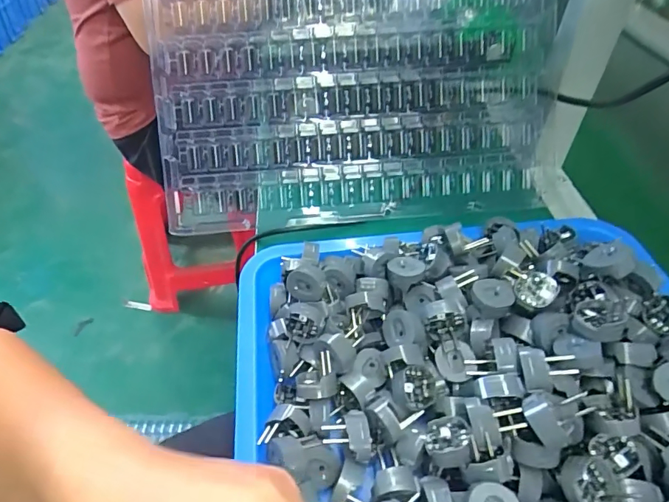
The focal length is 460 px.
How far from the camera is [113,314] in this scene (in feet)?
4.243

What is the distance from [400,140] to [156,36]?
25.2 centimetres

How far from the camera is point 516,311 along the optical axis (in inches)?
12.95

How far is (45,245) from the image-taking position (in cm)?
143.6

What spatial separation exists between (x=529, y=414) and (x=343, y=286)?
0.491ft

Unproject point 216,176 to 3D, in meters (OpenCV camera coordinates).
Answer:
(-0.115, -0.072, 0.438)

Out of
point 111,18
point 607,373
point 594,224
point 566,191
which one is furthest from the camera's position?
point 111,18

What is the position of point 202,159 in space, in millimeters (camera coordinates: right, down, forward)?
(-131, -90, 445)

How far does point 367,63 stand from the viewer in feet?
1.442

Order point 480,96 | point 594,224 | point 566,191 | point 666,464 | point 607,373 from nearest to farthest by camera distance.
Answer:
point 666,464, point 607,373, point 594,224, point 480,96, point 566,191

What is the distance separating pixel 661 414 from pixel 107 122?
0.980 meters

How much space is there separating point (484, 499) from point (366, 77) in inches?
13.48

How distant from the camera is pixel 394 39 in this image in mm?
432

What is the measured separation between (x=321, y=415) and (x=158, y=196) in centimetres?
86.3

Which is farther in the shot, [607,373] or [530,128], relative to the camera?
[530,128]

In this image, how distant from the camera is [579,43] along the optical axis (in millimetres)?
450

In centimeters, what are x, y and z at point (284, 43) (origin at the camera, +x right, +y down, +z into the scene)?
(-4.7, -19.3, 42.3)

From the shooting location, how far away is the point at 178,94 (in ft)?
1.380

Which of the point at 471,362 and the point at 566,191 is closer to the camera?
the point at 471,362

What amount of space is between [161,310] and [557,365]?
119.1cm

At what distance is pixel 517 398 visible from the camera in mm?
275

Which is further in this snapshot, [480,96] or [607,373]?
[480,96]

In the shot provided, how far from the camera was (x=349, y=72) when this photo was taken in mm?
439
